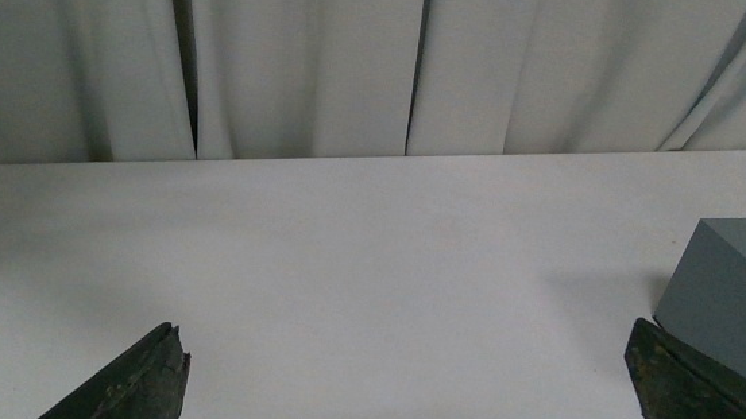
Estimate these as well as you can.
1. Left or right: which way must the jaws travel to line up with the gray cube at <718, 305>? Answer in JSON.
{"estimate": "right"}
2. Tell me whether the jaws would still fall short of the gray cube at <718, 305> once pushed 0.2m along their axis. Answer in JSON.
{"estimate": false}
